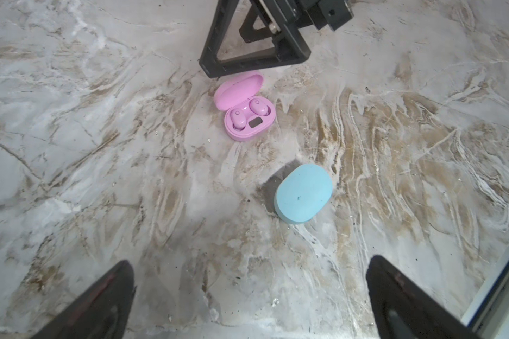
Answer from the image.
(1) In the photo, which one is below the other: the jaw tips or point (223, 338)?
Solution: point (223, 338)
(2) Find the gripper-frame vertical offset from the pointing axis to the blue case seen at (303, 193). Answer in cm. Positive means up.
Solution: -5.2
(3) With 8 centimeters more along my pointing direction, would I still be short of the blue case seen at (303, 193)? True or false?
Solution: true
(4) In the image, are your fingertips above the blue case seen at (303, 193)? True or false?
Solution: false
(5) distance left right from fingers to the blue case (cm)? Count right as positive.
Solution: +5.3
